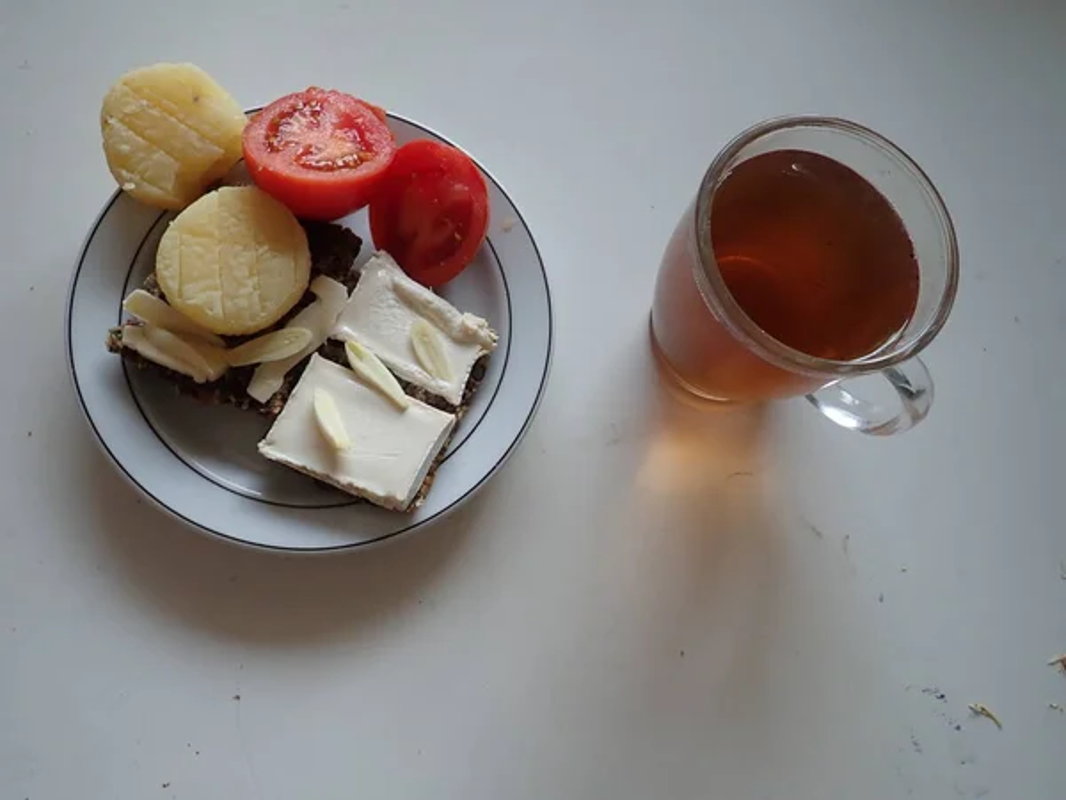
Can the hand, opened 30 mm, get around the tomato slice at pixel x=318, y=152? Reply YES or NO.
NO
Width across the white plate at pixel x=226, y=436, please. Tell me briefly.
Maybe 176 mm.
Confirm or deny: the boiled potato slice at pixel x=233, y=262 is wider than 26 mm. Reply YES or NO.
YES
